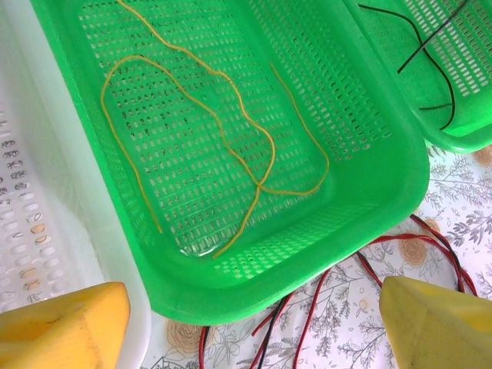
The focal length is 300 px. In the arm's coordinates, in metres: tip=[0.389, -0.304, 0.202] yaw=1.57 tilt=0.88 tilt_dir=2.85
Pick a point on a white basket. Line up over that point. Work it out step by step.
White basket: pixel (64, 244)
Going straight down, the gripper lands at: (205, 299)
Offset right in the picture ≈ -0.096 m
Offset up in the picture ≈ 0.042 m
Picture right, in the arm's axes = (cos(yaw), sin(yaw)) = (cos(1.57), sin(1.57)) = (0.001, 1.000)
Picture up, in the arm's axes = (-sin(yaw), cos(yaw)) = (-1.000, 0.001)
Move = offset right × picture right + offset up × picture up = -0.096 × (0.001, 1.000) + 0.042 × (-1.000, 0.001) = (-0.042, -0.096) m
Goal = tip + move = (0.389, -0.304) + (-0.042, -0.096) = (0.347, -0.400) m
Distance to move = √((-0.042)² + (-0.096)²) = 0.105 m
Lined up before moving (within 0.02 m)? 0.105 ≥ 0.02, so no
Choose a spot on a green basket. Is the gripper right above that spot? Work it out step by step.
Green basket: pixel (201, 192)
Going straight down, the gripper lands at: (205, 299)
Offset right in the picture ≈ 0.009 m
Offset up in the picture ≈ 0.096 m
Picture right, in the arm's axes = (cos(yaw), sin(yaw)) = (cos(1.57), sin(1.57)) = (0.001, 1.000)
Picture up, in the arm's axes = (-sin(yaw), cos(yaw)) = (-1.000, 0.001)
Move = offset right × picture right + offset up × picture up = 0.009 × (0.001, 1.000) + 0.096 × (-1.000, 0.001) = (-0.096, 0.009) m
Goal = tip + move = (0.389, -0.304) + (-0.096, 0.009) = (0.293, -0.295) m
Distance to move = √((-0.096)² + 0.009²) = 0.096 m
Lined up (within 0.02 m)? 0.096 ≥ 0.02, so no
